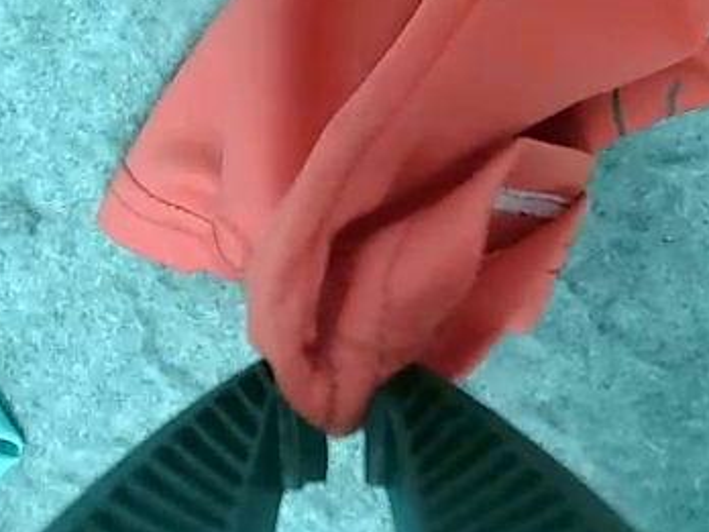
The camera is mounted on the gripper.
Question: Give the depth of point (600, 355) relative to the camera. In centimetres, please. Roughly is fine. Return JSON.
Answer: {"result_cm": 22}

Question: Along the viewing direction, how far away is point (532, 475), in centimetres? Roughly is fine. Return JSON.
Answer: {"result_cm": 10}

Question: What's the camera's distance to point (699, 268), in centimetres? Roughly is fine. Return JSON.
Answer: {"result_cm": 21}

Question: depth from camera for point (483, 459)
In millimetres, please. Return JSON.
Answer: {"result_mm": 103}

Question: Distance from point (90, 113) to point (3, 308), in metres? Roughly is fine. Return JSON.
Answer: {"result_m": 0.06}

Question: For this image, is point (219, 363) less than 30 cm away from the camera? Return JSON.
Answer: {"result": true}

